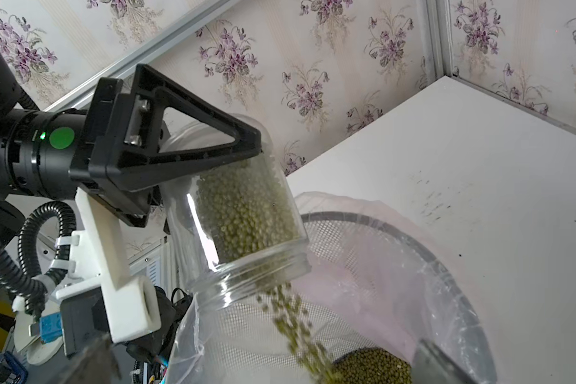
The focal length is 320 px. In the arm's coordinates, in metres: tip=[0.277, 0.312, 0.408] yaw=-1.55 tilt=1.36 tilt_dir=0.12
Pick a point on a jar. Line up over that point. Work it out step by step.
Jar: pixel (243, 217)
Spot straight below the gripper: below the picture
Gap right in the picture ≈ -0.027 m
Gap up in the picture ≈ 0.091 m
Picture right, in the arm's axes = (cos(yaw), sin(yaw)) = (cos(-1.55), sin(-1.55)) = (0.021, -1.000)
Picture up, in the arm's axes = (-sin(yaw), cos(yaw)) = (1.000, 0.021)
Move = gap right · picture right + gap up · picture up = -0.027 · (0.021, -1.000) + 0.091 · (1.000, 0.021) = (0.090, 0.029) m
New position = tip + move = (0.277, 0.312) + (0.090, 0.029) = (0.367, 0.341) m
Distance to move = √(0.090² + 0.029²) = 0.095 m
Lined up to begin with (within 0.02 m)? 0.095 ≥ 0.02, so no
